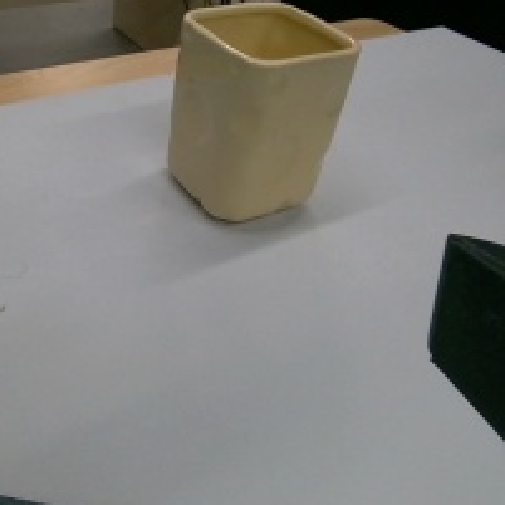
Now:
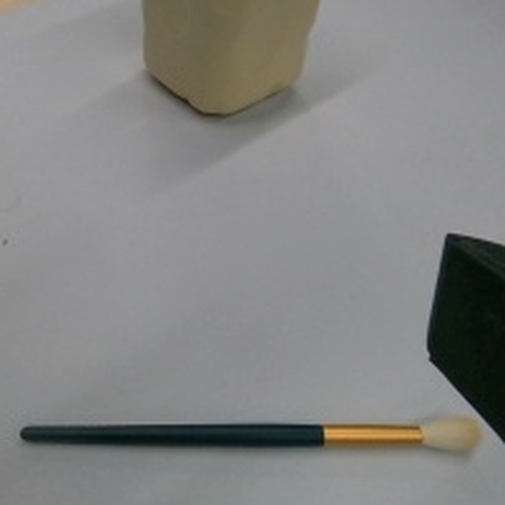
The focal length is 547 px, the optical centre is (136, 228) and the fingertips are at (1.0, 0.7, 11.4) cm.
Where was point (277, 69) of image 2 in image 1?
[288, 186]
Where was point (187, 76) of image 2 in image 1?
[202, 180]
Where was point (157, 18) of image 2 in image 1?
[181, 125]
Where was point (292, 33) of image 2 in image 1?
[305, 157]
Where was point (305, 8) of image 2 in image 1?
[319, 137]
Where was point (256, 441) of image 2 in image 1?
out of view
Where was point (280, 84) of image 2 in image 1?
[290, 200]
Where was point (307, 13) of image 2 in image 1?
[321, 142]
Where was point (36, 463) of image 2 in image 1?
out of view
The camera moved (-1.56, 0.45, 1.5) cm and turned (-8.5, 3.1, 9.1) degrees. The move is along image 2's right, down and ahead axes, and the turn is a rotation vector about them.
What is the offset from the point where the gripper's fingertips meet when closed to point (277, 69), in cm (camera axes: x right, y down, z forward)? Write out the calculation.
Same point in image 1: (288, 186)
Lens distortion: small
Corrected for the turn = (288, 186) rotated by (8.5, -3.1, -9.1) degrees = (245, 83)
Disparity in x = 245 - 277 = -32 px
Pixels from centre = 245 - 136 = 109 px
Depth = (focal length · move right - pixels from centre · move ahead) / disparity = (547 · (-1.56) - 109 · 1.5) / (-32) = (-853.32 - 163.5) / (-32) = -1016.82 / (-32) = 31.8 cm
Right of the camera = (x - centre x) · depth / focal length = (277 - 136) · 31.8 / 547 = 8.2 cm
Down from the camera = (y - centre y) · depth / focal length = (69 - 228) · 31.8 / 547 = -9.2 cm
Offset = (right, down, depth) - fingertips = (8.2, -9.2, 31.8) - (1.0, 0.7, 11.4) = (7.2, -9.9, 20.4) cm
Between the fingers? no
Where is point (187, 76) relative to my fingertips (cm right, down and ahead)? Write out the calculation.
Same point in image 1: (202, 180)
Lens distortion: small
Corrected for the turn = (202, 180) rotated by (8.5, -3.1, -9.1) degrees = (158, 89)
Disparity in x = 158 - 187 = -29 px
Pixels from centre = 158 - 136 = 22 px
Depth = (focal length · move right - pixels from centre · move ahead) / disparity = (547 · (-1.56) - 22 · 1.5) / (-29) = (-853.32 - 33) / (-29) = -886.32 / (-29) = 30.6 cm
Right of the camera = (x - centre x) · depth / focal length = (187 - 136) · 30.6 / 547 = 2.9 cm
Down from the camera = (y - centre y) · depth / focal length = (76 - 228) · 30.6 / 547 = -8.5 cm
Offset = (right, down, depth) - fingertips = (2.9, -8.5, 30.6) - (1.0, 0.7, 11.4) = (1.9, -9.2, 19.2) cm
Between the fingers? no
